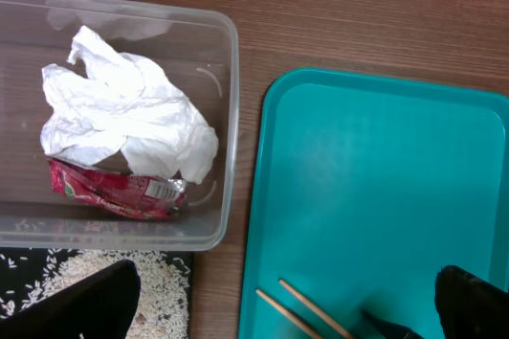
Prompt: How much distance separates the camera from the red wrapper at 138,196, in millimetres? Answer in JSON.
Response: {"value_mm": 308}

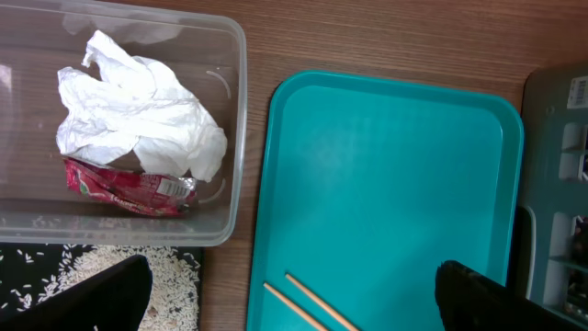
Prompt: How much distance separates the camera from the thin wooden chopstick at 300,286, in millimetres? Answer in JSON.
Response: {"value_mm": 345}

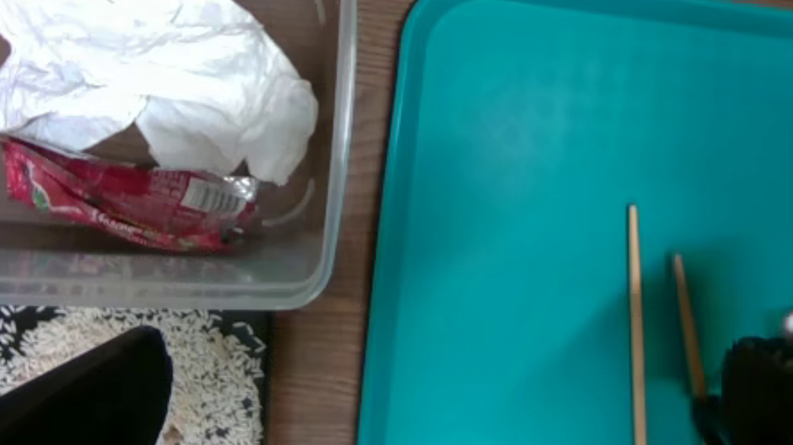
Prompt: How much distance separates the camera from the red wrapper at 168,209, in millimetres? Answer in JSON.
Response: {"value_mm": 307}

